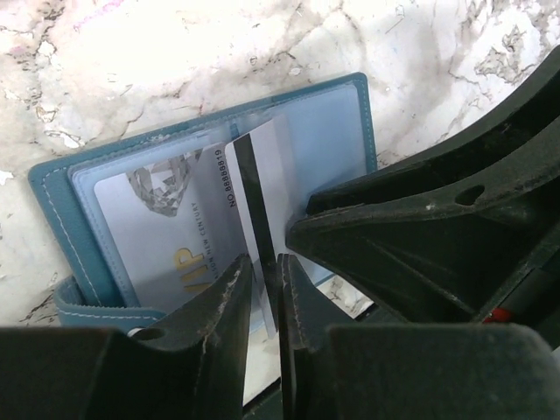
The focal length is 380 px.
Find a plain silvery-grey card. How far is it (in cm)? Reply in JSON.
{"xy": [166, 203], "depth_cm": 15.0}
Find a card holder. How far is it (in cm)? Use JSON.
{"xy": [324, 109], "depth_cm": 18.8}
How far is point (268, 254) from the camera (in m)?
0.177
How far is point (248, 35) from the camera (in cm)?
16.4
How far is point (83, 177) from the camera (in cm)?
13.2
